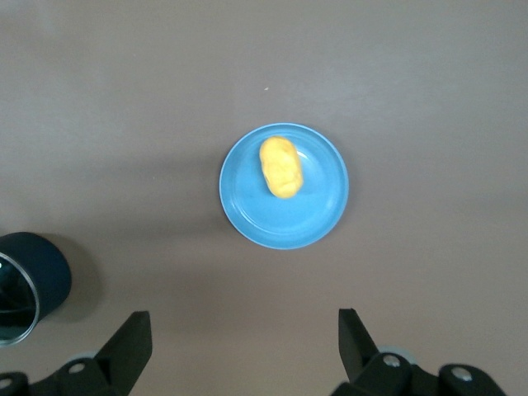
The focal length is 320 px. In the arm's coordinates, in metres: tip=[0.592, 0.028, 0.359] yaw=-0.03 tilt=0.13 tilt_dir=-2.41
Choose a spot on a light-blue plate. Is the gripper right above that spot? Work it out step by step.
Light-blue plate: at (277, 223)
Going straight down, the gripper lands at: (276, 197)
Gap right in the picture: about -0.001 m
Gap up in the picture: about -0.051 m
Picture right, in the arm's axes = (cos(yaw), sin(yaw)) = (cos(-0.03), sin(-0.03)) = (1.000, -0.030)
Picture up, in the arm's axes = (-sin(yaw), cos(yaw)) = (0.030, 1.000)
Move = gap right * picture right + gap up * picture up = -0.001 * (1.000, -0.030) + (-0.051) * (0.030, 1.000) = (-0.003, -0.051) m
Goal = tip + move = (0.592, 0.028) + (-0.003, -0.051) = (0.589, -0.023) m
Length of the move = sqrt((-0.003)^2 + (-0.051)^2) = 0.051 m
Lined up (within 0.02 m)? 0.051 >= 0.02, so no
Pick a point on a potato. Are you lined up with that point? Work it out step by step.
Potato: at (279, 157)
Going straight down, the gripper lands at: (276, 197)
Gap right in the picture: about 0.004 m
Gap up in the picture: about 0.058 m
Picture right, in the arm's axes = (cos(yaw), sin(yaw)) = (cos(-0.03), sin(-0.03)) = (1.000, -0.030)
Picture up, in the arm's axes = (-sin(yaw), cos(yaw)) = (0.030, 1.000)
Move = gap right * picture right + gap up * picture up = 0.004 * (1.000, -0.030) + 0.058 * (0.030, 1.000) = (0.006, 0.058) m
Goal = tip + move = (0.592, 0.028) + (0.006, 0.058) = (0.598, 0.086) m
Length of the move = sqrt(0.006^2 + 0.058^2) = 0.058 m
Lined up (within 0.02 m)? 0.058 >= 0.02, so no
